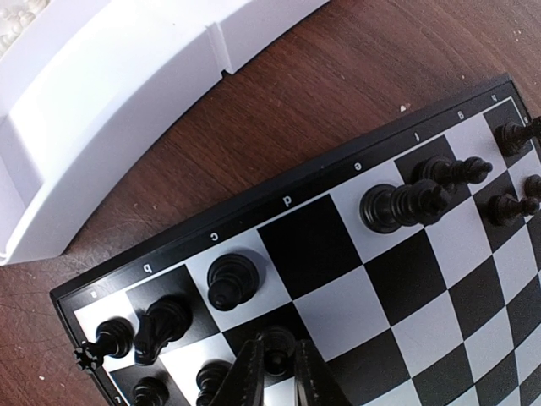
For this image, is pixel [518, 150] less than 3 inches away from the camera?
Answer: nope
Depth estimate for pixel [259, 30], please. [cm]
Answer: I'd estimate 11.5 centimetres.
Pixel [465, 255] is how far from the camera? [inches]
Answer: Around 4.3 inches.
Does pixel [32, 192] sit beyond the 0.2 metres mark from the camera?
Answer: nope
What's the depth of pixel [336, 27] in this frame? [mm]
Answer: That's 135 millimetres.
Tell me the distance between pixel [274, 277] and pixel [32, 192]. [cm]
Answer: It's about 14.0 centimetres.
